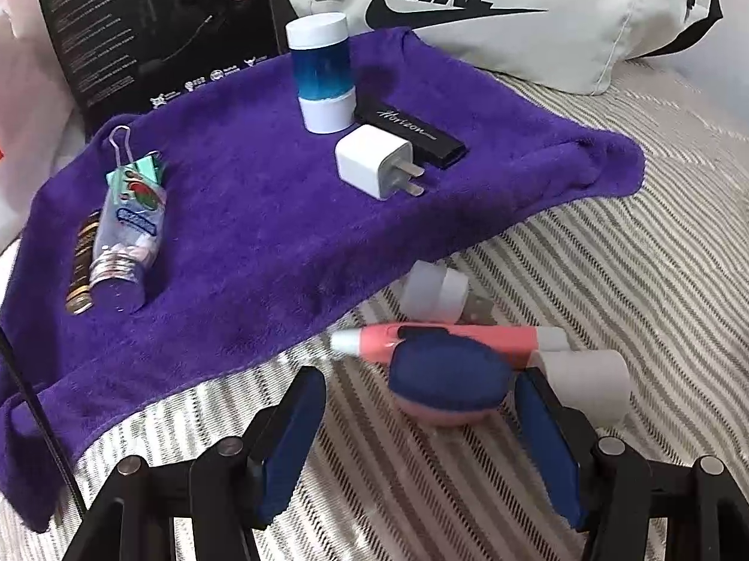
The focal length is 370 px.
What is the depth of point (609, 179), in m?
0.176
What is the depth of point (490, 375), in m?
0.100
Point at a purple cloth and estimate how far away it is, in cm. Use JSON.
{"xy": [271, 245], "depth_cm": 16.2}
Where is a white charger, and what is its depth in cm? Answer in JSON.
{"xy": [374, 159], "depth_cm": 15.9}
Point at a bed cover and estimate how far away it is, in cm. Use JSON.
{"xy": [411, 532], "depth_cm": 10.0}
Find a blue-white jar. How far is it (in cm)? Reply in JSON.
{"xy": [317, 40], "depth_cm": 16.2}
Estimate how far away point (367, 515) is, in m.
0.103
